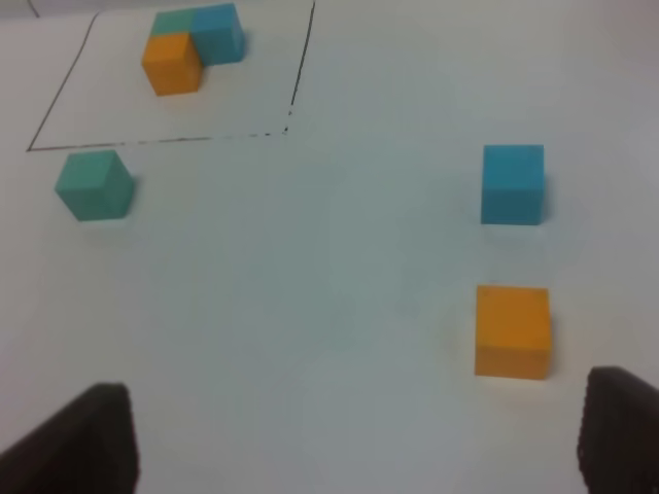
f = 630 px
Query: With the camera held level facing north, which way from centre lies the loose orange cube at (512, 330), east or west?
Result: East
Query: If the arm slides the loose blue cube at (512, 184) to the left in the image, does that move it toward or away from the template?
Result: Toward
Query: If this photo were printed across a two-page spread, which page would the loose orange cube at (512, 330) be on, right or left?
Result: Right
Query: Sweeping across the image from its right edge, which of the loose blue cube at (512, 184) or the template would the gripper draw level with first?
Result: The loose blue cube
Query: If the photo were a map with north at the top, would the loose teal cube at (94, 184) be south of the loose orange cube at (512, 330)?
Result: No
